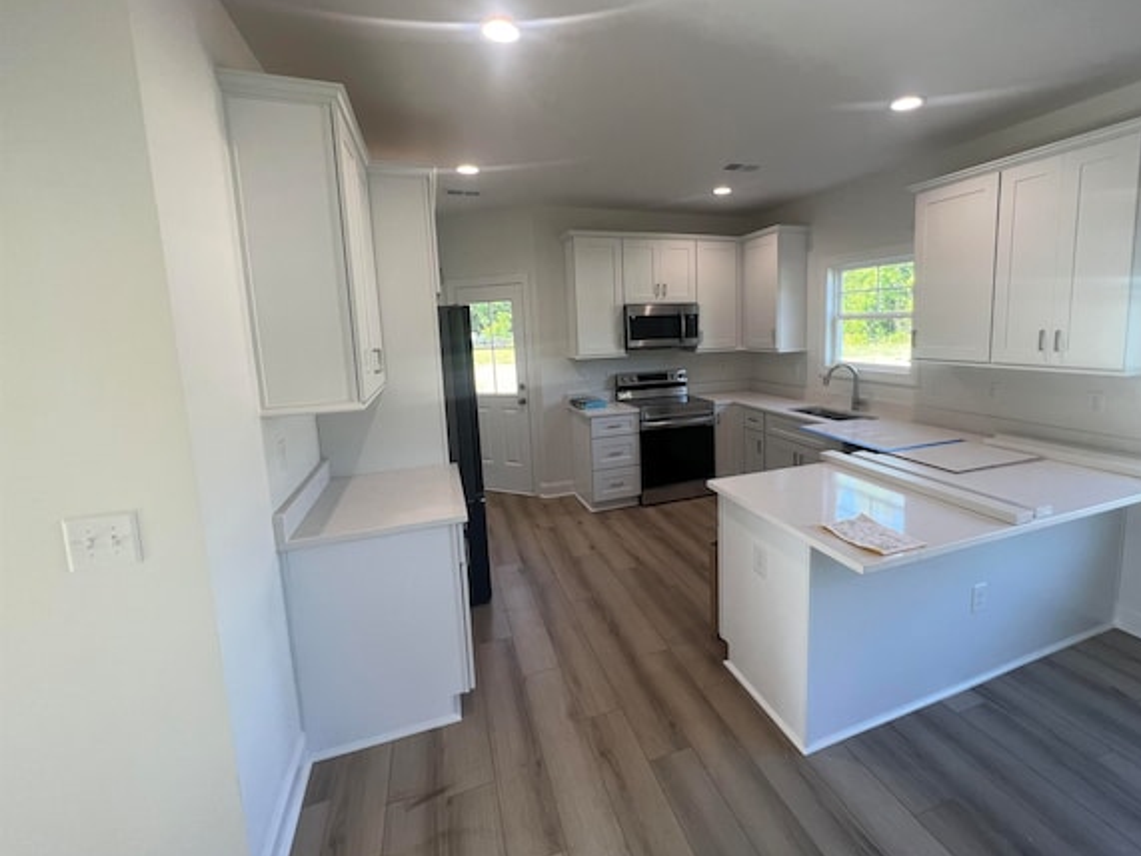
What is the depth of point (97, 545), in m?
1.18
